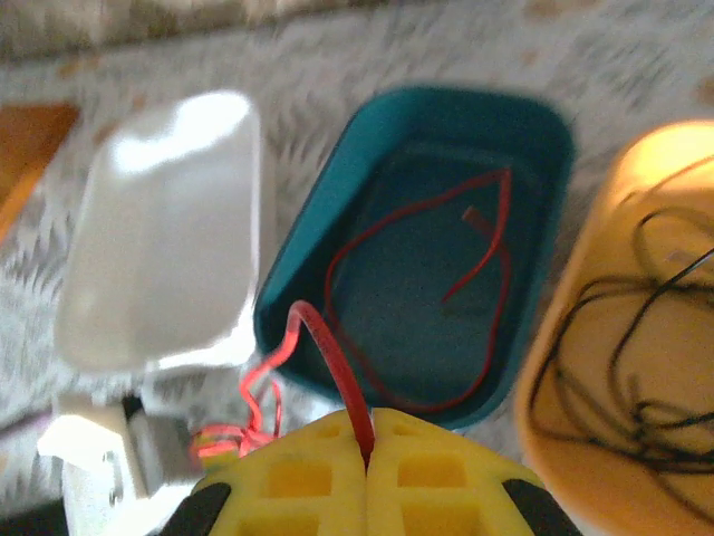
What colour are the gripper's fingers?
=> The gripper's fingers are yellow.
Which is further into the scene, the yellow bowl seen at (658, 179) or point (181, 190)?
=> point (181, 190)
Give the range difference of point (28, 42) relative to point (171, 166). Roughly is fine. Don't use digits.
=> eighteen centimetres
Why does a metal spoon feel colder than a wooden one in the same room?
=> Metal conducts heat away from your hand faster than wood does, so it feels colder even at the same temperature.
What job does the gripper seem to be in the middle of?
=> It seems to be sorting wires into different containers.
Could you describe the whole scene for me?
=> Three open containers sit side by side on a patterned grey and white surface: an empty white one, a teal one with a red wire inside, and a yellow-orange one holding dark wires. At the bottom, a pair of yellow gripper fingers pinches a red wire, with more pinkish-red wire bunched nearby. A white object sits at the lower left, and the picture is a little blurry.
